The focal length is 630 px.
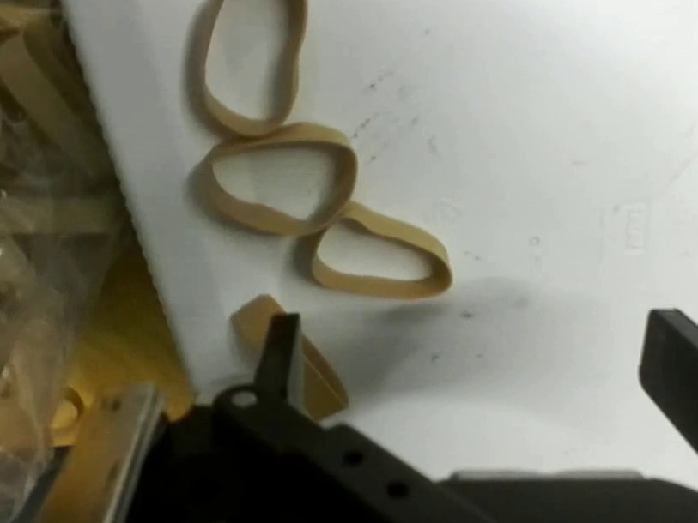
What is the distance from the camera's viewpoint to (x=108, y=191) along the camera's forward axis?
0.24 meters

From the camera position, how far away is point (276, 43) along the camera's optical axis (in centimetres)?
18.9

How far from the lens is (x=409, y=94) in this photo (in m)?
0.20

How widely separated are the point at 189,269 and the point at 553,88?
135 millimetres

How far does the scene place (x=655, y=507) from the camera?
0.279 feet

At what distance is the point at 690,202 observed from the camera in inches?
8.34

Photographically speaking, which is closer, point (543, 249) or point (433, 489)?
point (433, 489)

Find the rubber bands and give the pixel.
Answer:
(274, 223)

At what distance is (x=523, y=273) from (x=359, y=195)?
0.07 metres

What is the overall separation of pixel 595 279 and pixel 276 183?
0.390 ft

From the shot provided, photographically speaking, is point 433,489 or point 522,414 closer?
point 433,489

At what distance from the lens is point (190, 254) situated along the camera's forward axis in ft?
0.72

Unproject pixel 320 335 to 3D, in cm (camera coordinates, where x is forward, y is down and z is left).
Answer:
(23.8, 2.8, 1.1)

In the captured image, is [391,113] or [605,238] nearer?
[391,113]

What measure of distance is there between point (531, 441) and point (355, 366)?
85 mm

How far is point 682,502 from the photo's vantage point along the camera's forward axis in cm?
8.6

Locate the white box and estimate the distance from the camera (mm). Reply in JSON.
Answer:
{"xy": [586, 133], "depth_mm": 201}

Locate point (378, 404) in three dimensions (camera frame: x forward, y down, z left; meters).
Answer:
(0.255, 0.058, -0.012)

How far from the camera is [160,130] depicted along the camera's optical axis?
7.83 inches
